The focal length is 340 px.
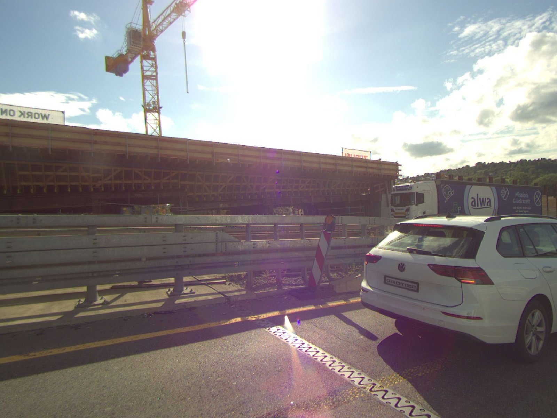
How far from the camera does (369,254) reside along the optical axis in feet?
12.6

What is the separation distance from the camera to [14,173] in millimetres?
21389

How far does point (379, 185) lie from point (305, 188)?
9135 millimetres

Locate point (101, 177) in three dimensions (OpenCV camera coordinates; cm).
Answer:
(-1112, -187, 2168)

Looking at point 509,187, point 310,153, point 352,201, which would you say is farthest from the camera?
point 352,201

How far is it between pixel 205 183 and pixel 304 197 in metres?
8.57

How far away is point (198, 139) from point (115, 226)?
17013 millimetres

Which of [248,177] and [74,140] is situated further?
[248,177]

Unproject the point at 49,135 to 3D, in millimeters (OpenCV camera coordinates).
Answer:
(-12077, -3735, 18255)

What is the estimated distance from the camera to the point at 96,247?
5.05 m

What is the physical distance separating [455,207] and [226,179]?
18.0 meters

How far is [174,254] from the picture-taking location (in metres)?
5.81

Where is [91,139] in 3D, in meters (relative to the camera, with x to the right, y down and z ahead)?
(-10.43, -3.75, 19.29)

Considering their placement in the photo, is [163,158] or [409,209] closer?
[163,158]

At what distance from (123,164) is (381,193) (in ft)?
74.9

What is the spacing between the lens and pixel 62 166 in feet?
70.7

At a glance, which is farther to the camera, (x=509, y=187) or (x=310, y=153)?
(x=509, y=187)

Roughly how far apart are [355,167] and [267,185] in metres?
7.92

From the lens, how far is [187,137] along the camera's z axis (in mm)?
22280

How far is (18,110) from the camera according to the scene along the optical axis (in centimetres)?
1768

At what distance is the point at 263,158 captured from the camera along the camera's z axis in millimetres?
25180

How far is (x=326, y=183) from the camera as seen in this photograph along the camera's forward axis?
33.6 metres

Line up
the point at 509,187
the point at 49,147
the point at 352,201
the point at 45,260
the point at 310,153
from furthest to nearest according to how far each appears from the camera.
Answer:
the point at 352,201
the point at 509,187
the point at 310,153
the point at 49,147
the point at 45,260
